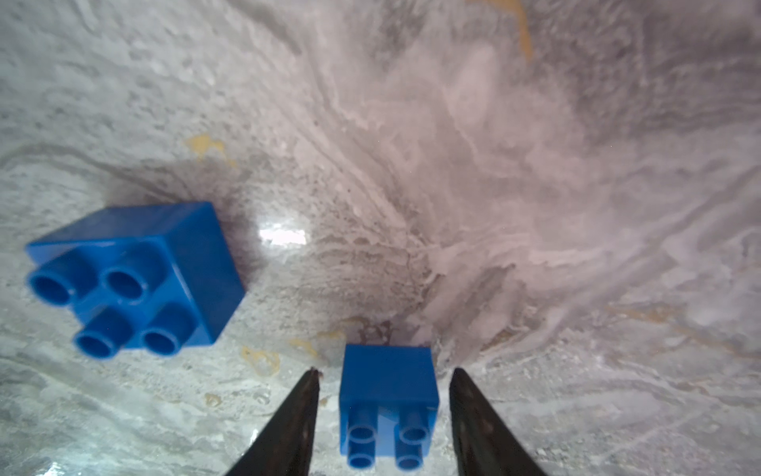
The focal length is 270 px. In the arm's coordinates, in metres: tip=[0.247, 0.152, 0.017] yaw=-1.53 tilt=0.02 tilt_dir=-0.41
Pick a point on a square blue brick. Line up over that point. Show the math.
Square blue brick: at (138, 266)
Going straight down, the gripper lands at: (382, 385)
Error right in the image ≈ -0.051 m
Error up in the image ≈ 0.056 m
Image right, in the arm's axes = (cos(yaw), sin(yaw)) = (cos(-1.53), sin(-1.53)) = (0.041, -0.999)
Image up, in the arm's axes = (-sin(yaw), cos(yaw)) = (0.999, 0.041)
Move = error right × image right + error up × image up = -0.051 × (0.041, -0.999) + 0.056 × (0.999, 0.041) = (0.054, 0.053) m
New position = tip + move = (0.247, 0.152) + (0.054, 0.053) = (0.301, 0.205) m
Distance to move = √(0.054² + 0.053²) = 0.076 m
Lined up before moving (within 0.02 m)? 0.076 ≥ 0.02, so no
